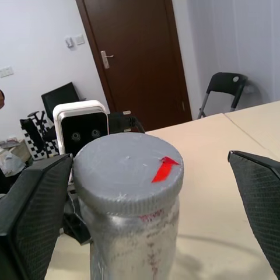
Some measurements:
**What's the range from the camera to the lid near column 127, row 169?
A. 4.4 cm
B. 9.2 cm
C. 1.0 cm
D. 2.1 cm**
B.

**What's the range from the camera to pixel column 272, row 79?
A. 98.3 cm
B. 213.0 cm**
A.

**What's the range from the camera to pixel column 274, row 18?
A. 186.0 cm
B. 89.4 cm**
B.

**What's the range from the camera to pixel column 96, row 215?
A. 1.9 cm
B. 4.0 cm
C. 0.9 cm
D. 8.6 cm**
D.

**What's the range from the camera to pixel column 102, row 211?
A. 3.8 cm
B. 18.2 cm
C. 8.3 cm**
C.

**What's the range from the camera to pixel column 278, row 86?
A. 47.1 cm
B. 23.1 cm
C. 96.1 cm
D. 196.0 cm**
C.

